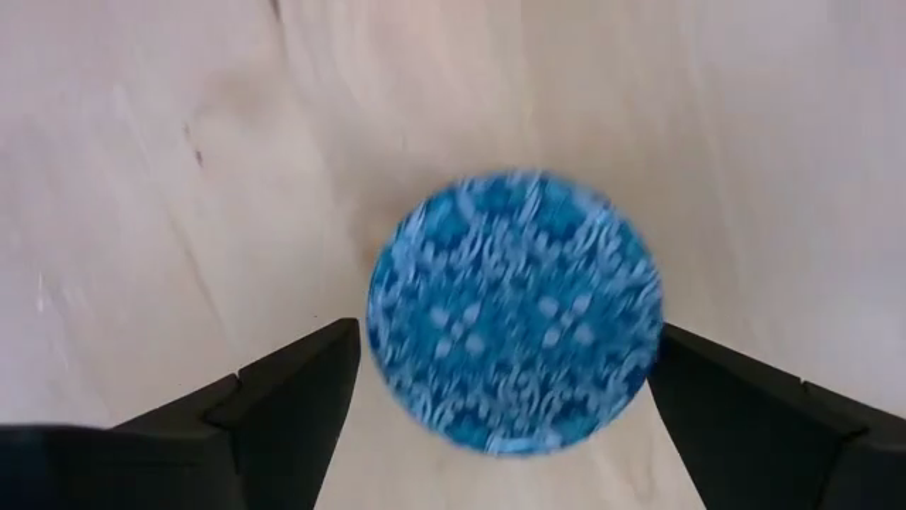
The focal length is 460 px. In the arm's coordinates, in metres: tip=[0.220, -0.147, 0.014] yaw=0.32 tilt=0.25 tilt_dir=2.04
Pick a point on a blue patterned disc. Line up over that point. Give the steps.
Blue patterned disc: pixel (513, 312)
Where the gripper would land: (499, 339)
Gap right in the image ≈ 0.002 m
Gap up in the image ≈ 0.009 m
Image right, in the arm's axes = (cos(yaw), sin(yaw)) = (cos(0.32), sin(0.32)) = (0.949, 0.315)
Image up, in the arm's axes = (-sin(yaw), cos(yaw)) = (-0.315, 0.949)
Move = gap right × image right + gap up × image up = 0.002 × (0.949, 0.315) + 0.009 × (-0.315, 0.949) = (-0.001, 0.009) m
New position = tip + move = (0.220, -0.147) + (-0.001, 0.009) = (0.219, -0.138) m
Distance to move = √((-0.001)² + 0.009²) = 0.009 m
Lined up before moving (within 0.02 m)? 0.009 < 0.02, so yes
